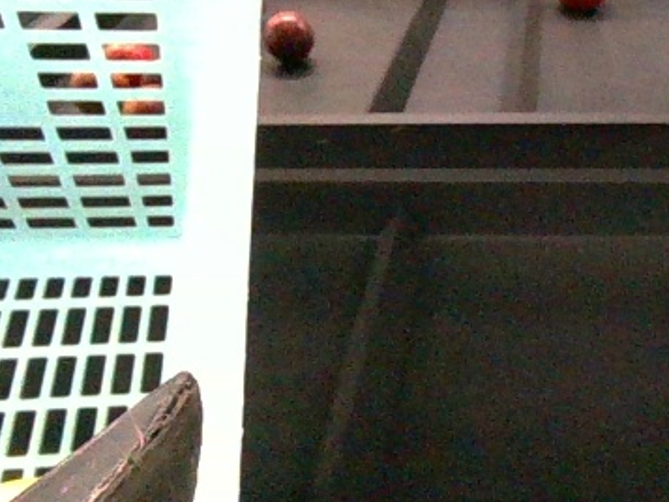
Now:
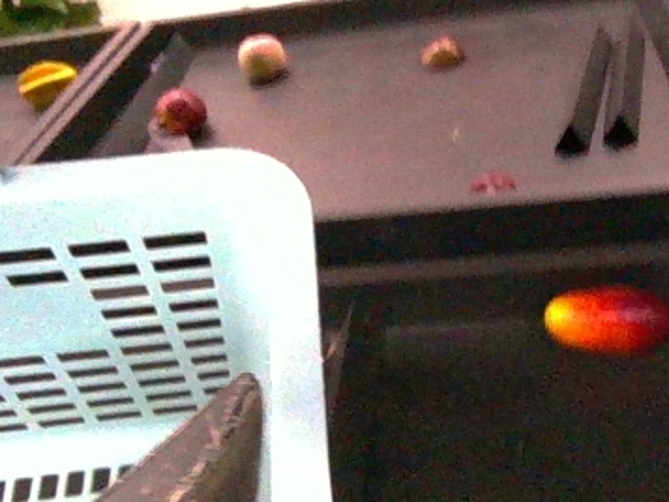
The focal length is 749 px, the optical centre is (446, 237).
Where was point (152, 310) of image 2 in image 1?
[92, 80]
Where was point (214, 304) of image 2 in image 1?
[158, 81]
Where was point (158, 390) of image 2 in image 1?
[88, 194]
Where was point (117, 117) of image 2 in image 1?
hidden
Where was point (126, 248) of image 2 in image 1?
out of view
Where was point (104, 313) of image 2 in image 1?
[39, 80]
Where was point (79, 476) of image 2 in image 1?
out of view
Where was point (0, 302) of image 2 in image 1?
out of view
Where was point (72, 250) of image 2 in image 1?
out of view
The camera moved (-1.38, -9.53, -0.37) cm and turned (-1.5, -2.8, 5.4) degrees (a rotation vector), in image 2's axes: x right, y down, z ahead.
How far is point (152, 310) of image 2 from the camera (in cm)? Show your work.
Same point in image 1: (92, 80)
Lens distortion: small
Corrected for the turn = (92, 80) rotated by (1.5, 2.8, -5.4) degrees = (120, 95)
Disparity in y = 95 - 310 = -215 px
Pixels from centre = 95 - 237 = -142 px
Depth = (focal length * move down - pixels from centre * move ahead) / disparity = (749 * (-9.53) - (-142) * (-0.37)) / (-215) = (-7137.97 - 52.54) / (-215) = -7190.51 / (-215) = 33.4 cm
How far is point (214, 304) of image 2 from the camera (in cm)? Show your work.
Same point in image 1: (158, 81)
Lens distortion: small
Corrected for the turn = (158, 81) rotated by (1.5, 2.8, -5.4) degrees = (184, 89)
Disparity in y = 89 - 304 = -215 px
Pixels from centre = 89 - 237 = -148 px
Depth = (focal length * move down - pixels from centre * move ahead) / disparity = (749 * (-9.53) - (-148) * (-0.37)) / (-215) = (-7137.97 - 54.76) / (-215) = -7192.73 / (-215) = 33.5 cm
